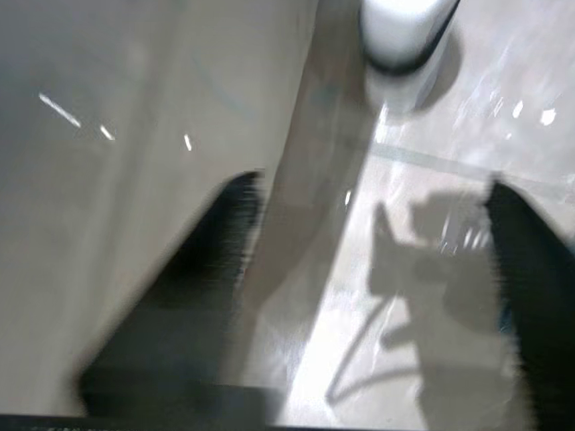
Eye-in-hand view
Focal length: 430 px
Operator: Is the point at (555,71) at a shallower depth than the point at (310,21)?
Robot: yes
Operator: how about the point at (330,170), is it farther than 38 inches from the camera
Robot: no
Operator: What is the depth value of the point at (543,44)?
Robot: Looks like 14.6 inches.
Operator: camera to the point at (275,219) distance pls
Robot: Somewhere near 17.3 inches.
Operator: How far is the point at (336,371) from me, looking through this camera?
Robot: That's 16.8 inches.
